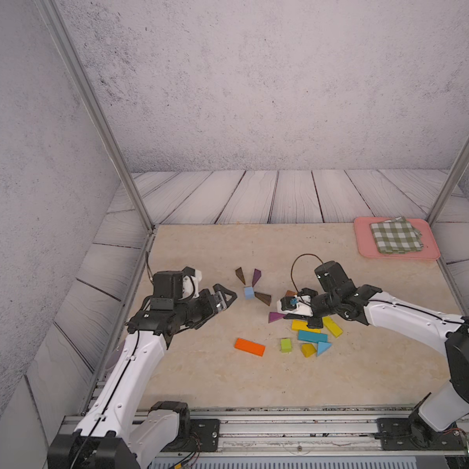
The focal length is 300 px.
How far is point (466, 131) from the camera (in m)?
0.97
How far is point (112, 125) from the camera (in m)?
0.95
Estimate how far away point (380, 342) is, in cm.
90.6
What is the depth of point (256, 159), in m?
1.05
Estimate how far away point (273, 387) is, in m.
0.83
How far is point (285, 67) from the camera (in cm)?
82.8
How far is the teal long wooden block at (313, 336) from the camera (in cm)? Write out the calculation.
Edge pixels: (297, 335), (329, 338)
Actual size ≈ 10.1 cm
Size in pixels = √((329 − 297)² + (338 − 335)²) = 32 px
Depth = focal length × actual size ÷ size in pixels = 300 × 10.1 ÷ 32 = 94.7 cm
